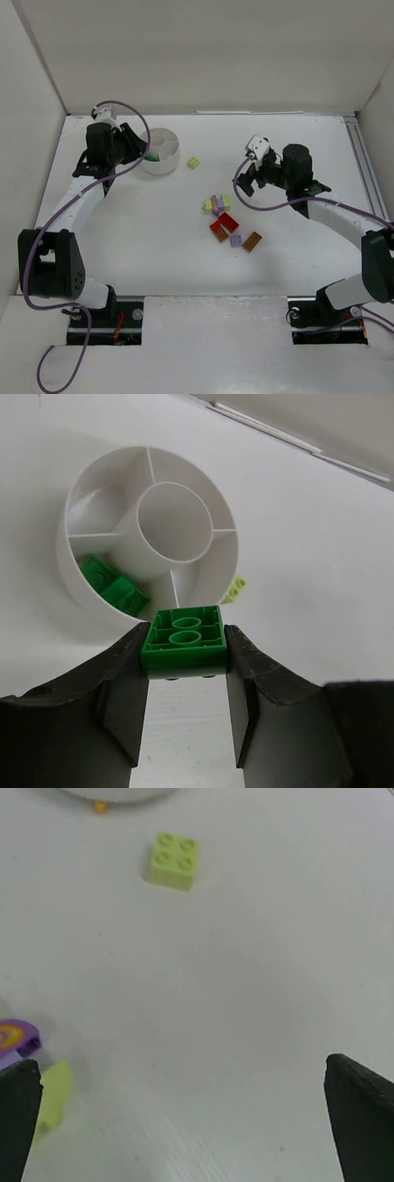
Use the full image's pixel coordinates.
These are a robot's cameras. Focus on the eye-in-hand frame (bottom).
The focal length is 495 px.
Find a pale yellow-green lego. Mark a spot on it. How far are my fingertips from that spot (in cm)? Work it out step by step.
Where the fingertips would meet: pixel (182, 1068), depth ≈ 14.9 cm
Pale yellow-green lego: pixel (175, 862), depth ≈ 34.5 cm
Forward = object depth − fingertip depth = 34.5 − 14.9 = 19.6 cm
Right of the fingertips ≈ -1.2 cm
Down from the fingertips ≈ -11.9 cm
Total distance = √(forward² + right² + down²) = √(19.6² + (-1.2)² + (-11.9)²) = 23.0 cm
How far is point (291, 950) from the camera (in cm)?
36.3
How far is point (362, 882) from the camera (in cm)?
40.4
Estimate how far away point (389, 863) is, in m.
0.420
